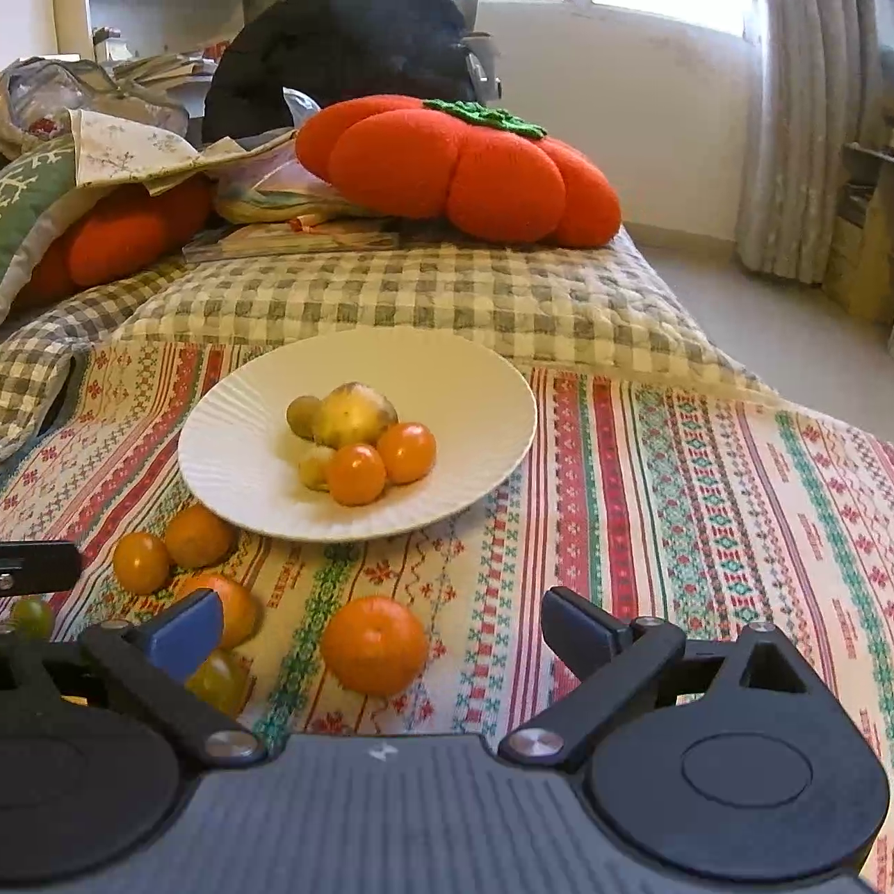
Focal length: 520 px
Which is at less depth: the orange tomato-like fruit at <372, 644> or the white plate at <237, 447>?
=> The orange tomato-like fruit.
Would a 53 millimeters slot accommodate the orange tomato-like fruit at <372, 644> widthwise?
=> Yes.
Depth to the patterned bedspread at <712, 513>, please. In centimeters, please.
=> 27.3 centimeters.
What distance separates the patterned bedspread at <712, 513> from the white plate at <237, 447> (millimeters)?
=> 302 millimeters.
